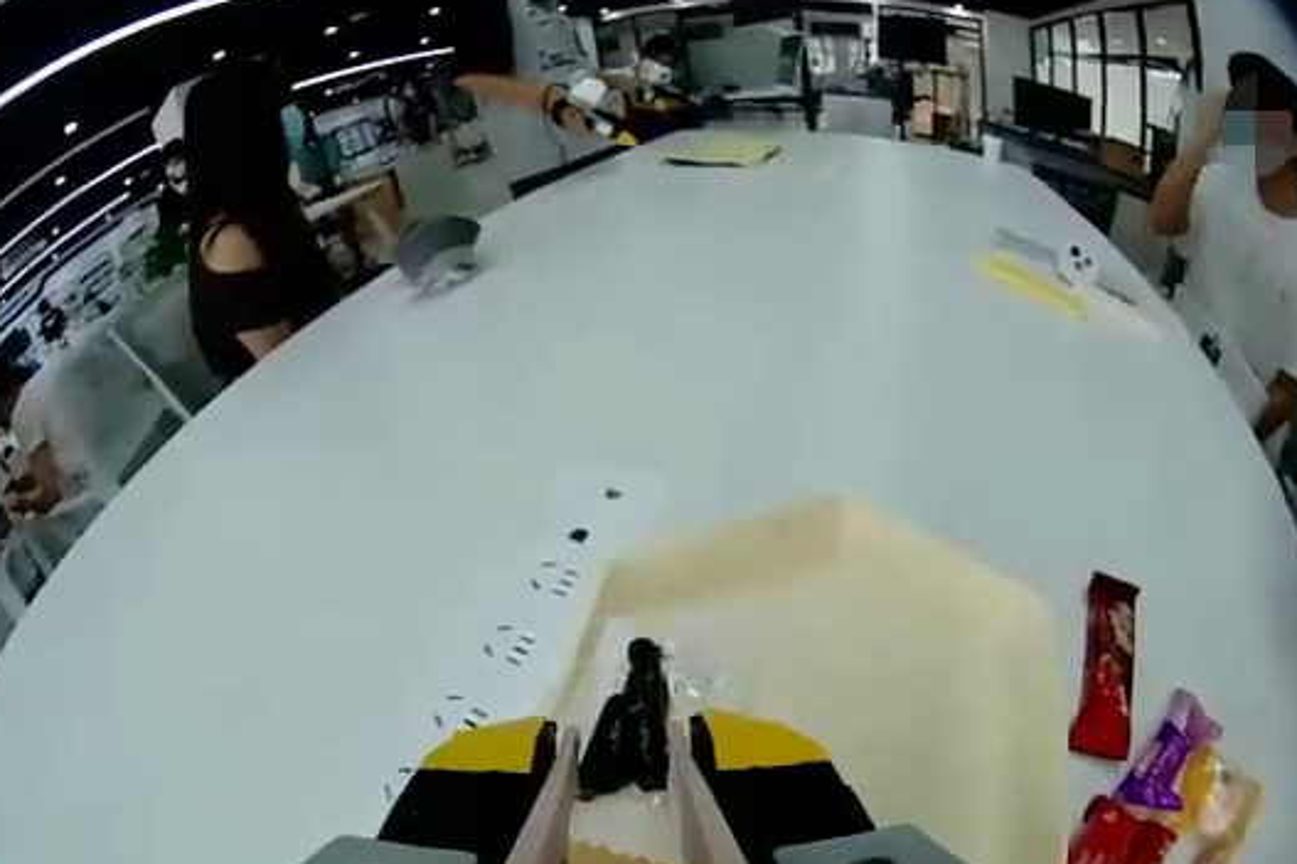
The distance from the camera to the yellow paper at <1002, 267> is 0.454 metres.
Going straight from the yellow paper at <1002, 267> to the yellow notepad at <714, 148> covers 0.840 metres.
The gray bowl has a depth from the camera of 0.573 metres.
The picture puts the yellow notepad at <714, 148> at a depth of 1.062 metres.
